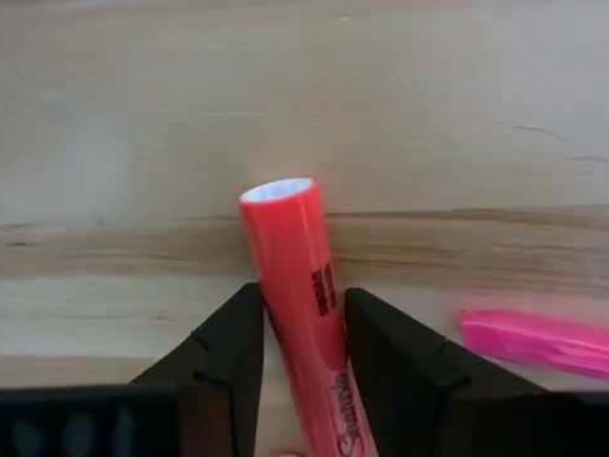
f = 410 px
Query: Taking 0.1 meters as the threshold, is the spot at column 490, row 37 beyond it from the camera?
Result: No.
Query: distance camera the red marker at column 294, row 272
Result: Approximately 0.092 meters.
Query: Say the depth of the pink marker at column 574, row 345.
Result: Approximately 0.099 meters.
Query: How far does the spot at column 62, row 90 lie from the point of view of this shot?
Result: Approximately 0.091 meters.
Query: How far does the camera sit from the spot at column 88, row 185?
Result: Approximately 0.099 meters.
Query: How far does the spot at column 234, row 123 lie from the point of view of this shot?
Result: Approximately 0.092 meters.
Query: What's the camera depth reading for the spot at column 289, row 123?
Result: Approximately 0.091 meters.
